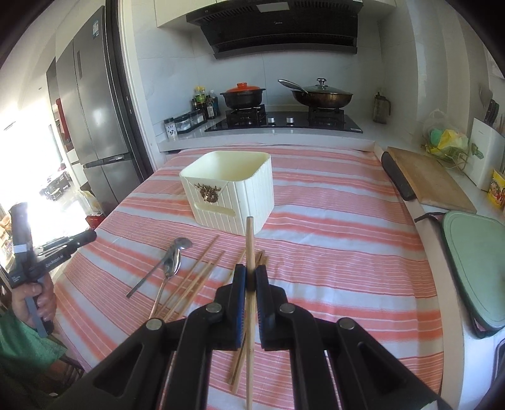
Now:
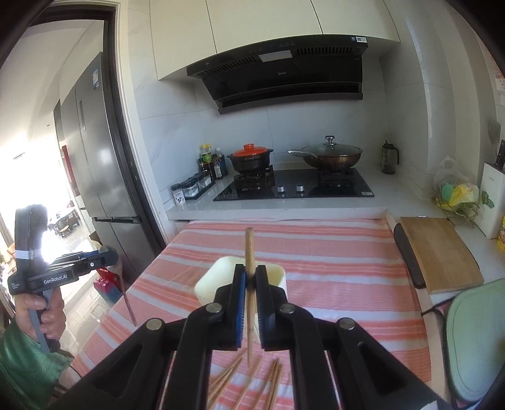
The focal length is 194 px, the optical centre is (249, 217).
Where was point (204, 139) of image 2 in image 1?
[198, 82]
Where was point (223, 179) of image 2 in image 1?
[216, 119]
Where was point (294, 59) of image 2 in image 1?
[291, 11]
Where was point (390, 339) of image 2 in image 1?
[383, 242]
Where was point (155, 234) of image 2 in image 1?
[145, 165]
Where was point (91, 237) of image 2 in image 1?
[82, 188]
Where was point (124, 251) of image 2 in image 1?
[114, 194]
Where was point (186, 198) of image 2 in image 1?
[178, 132]
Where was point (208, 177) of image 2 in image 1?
[201, 115]
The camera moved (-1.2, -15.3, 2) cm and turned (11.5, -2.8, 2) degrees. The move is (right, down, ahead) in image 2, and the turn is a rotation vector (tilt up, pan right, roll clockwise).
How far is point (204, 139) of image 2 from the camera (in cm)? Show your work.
Match in image 1: (198, 82)
Lens distortion: too large to triangulate
Estimated depth ~ 129.3 cm
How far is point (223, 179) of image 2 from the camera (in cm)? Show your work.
Match in image 1: (216, 119)
Lens distortion: too large to triangulate
Estimated depth ~ 123.5 cm
